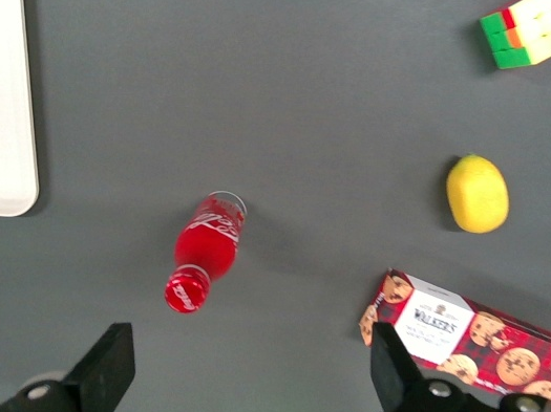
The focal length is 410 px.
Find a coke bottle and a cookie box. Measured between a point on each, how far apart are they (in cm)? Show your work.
Coke bottle: at (202, 254), depth ≈ 31.9 cm
Cookie box: at (469, 334), depth ≈ 44.6 cm
Gap across the image ≈ 29.5 cm
Depth gap = 44.6 - 31.9 = 12.7 cm
Distance = √(gap across the image² + depth gap²) = √(29.5² + 12.7²) = 32.1 cm
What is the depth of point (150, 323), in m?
0.483
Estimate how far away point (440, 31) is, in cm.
40.6
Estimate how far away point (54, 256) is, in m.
0.462
